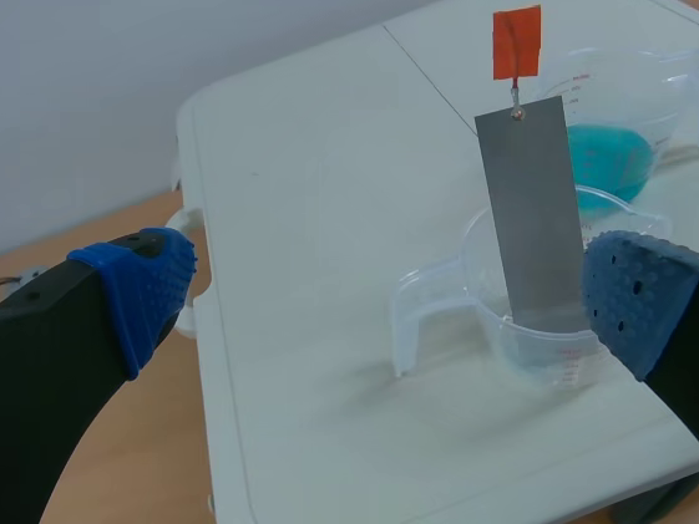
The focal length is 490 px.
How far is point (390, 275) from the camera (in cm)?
35.3
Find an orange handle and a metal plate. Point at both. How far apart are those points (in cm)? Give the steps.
Orange handle: at (517, 41), depth ~ 22.4 cm
Metal plate: at (540, 213), depth ~ 26.1 cm
Difference across the image ~ 8.1 cm
Depth difference = 26.1 - 22.4 = 3.7 cm
Straight-line distance = sqrt(difference across the image**2 + depth difference**2) = sqrt(8.1**2 + 3.7**2) = 8.9 cm
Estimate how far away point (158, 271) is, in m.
0.098
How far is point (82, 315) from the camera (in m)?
0.079
